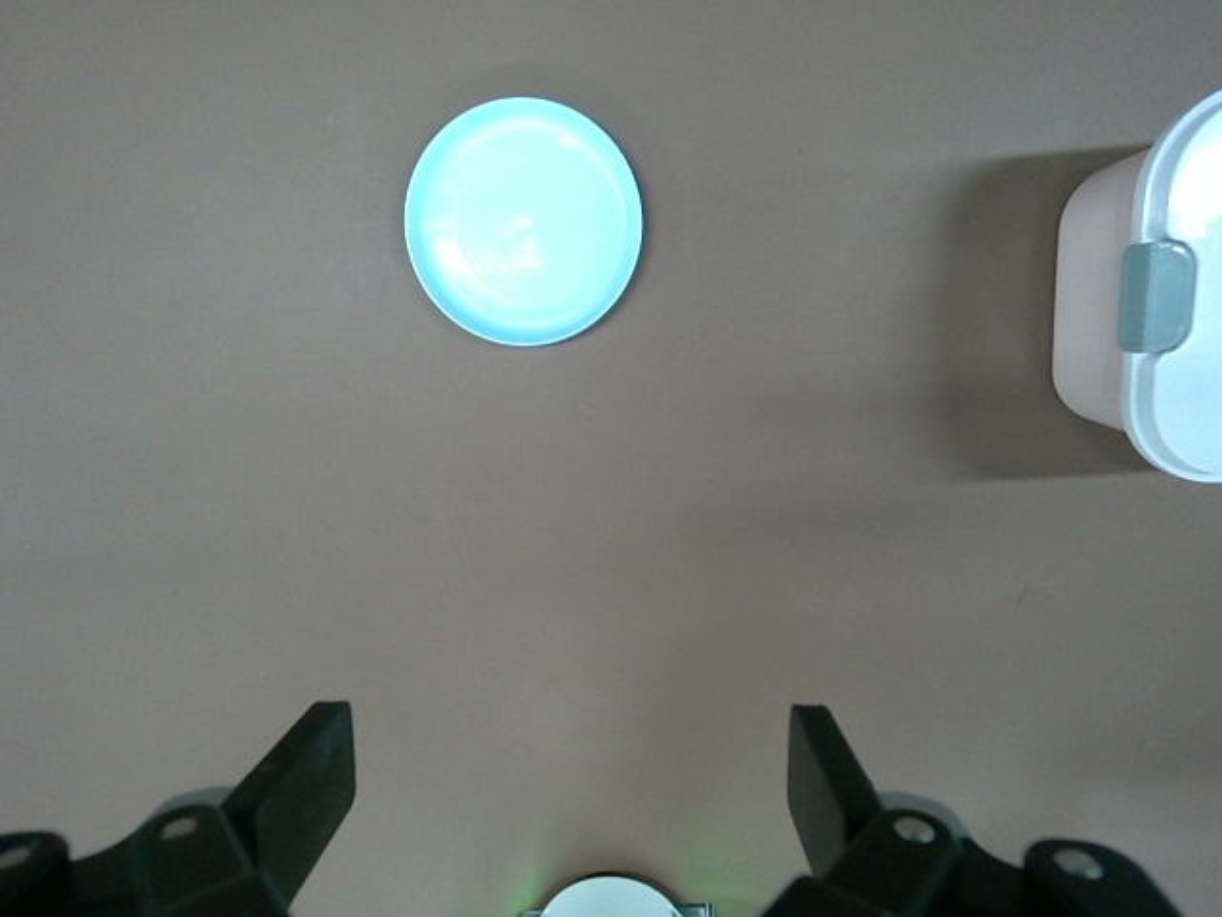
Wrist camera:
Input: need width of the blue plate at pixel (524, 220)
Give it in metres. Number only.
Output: 0.185
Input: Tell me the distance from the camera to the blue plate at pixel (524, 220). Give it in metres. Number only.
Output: 0.582
